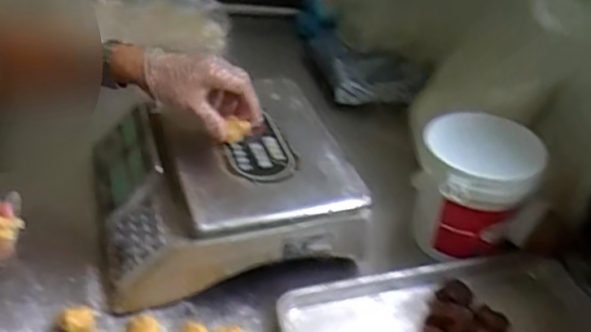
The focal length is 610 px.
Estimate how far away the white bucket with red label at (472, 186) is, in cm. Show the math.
Edge pixels: (468, 111), (468, 257)
Physical span ~ 20.0 cm
Span in the image = 257 - 111 = 146 px
Distance = focal length * physical span / span in the image = 610 * 20.0 / 146 = 83.6 cm
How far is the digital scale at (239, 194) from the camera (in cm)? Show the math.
Edge pixels: (105, 247), (366, 187)
Physical span ~ 37.4 cm
Span in the image = sqrt((366 - 105)**2 + (247 - 187)**2) = 268 px
Distance = focal length * physical span / span in the image = 610 * 37.4 / 268 = 85.1 cm
